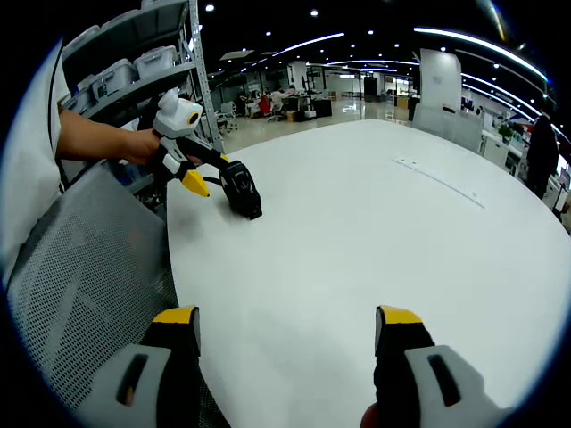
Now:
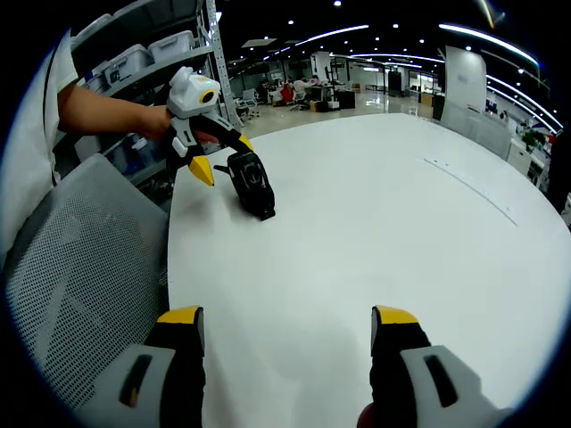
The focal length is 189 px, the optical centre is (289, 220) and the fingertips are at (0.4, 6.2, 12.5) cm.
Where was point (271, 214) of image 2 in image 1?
[259, 213]
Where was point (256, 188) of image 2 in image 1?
[245, 193]
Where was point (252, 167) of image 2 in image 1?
[241, 175]
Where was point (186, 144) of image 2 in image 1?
[179, 160]
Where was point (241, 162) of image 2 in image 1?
[232, 171]
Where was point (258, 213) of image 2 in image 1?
[247, 214]
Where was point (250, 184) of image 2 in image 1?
[240, 189]
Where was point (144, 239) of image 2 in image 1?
[145, 244]
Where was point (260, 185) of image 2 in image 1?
[248, 190]
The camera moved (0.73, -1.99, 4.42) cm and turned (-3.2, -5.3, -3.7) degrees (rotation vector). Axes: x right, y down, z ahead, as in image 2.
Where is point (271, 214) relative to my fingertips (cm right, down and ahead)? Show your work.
In image 1: (259, 213)
Lens distortion: too large to triangulate
Depth ≈ 27.0 cm
Right of the camera = (x − centre x) × depth ÷ focal length = (271 − 289) × 27.0 ÷ 189 = -2.6 cm
Down from the camera = (y − centre y) × depth ÷ focal length = (214 − 220) × 27.0 ÷ 189 = -0.9 cm
Offset = (right, down, depth) − fingertips = (-2.6, -0.9, 27.0) − (0.4, 6.2, 12.5) = (-3.0, -7.1, 14.5) cm
If I closed now, would that point be between the fingertips? no
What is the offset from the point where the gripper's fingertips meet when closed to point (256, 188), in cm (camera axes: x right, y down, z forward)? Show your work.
In image 1: (245, 193)
Lens distortion: small
With the camera's turn undone = (245, 193) rotated by (3.2, 5.3, 3.7) degrees = (265, 180)
Parallax in x = 265 − 256 = 9 px, too small to triangulate
Depth ≈ 25.1 cm
Right of the camera = (x − centre x) × depth ÷ focal length = (256 − 289) × 25.1 ÷ 189 = -4.4 cm
Down from the camera = (y − centre y) × depth ÷ focal length = (188 − 220) × 25.1 ÷ 189 = -4.2 cm
Offset = (right, down, depth) − fingertips = (-4.4, -4.2, 25.1) − (0.4, 6.2, 12.5) = (-4.8, -10.4, 12.6) cm
If I closed now, would that point be between the fingertips? no
